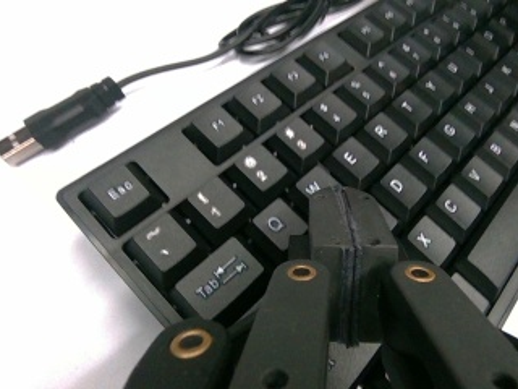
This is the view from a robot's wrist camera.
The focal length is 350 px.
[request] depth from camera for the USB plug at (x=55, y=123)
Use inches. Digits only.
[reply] 5.0
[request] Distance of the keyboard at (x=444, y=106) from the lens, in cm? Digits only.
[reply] 15.2
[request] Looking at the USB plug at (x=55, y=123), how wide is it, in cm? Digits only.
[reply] 1.2
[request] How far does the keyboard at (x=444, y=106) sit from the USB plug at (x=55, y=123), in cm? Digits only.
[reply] 15.3
